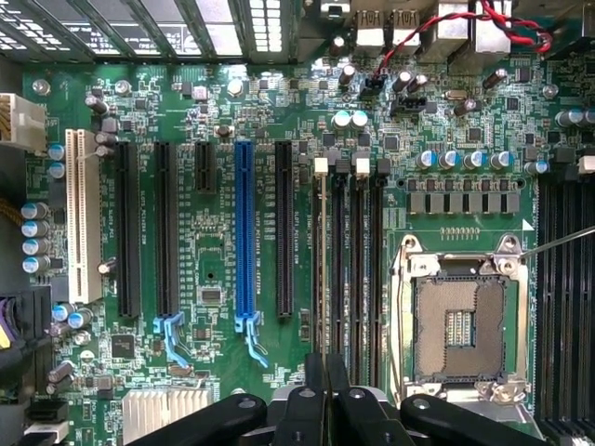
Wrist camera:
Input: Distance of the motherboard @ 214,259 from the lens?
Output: 0.198 m
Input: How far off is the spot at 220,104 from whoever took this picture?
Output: 0.195 m
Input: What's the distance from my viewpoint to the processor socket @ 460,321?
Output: 0.201 m
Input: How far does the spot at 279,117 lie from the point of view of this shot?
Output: 0.197 m
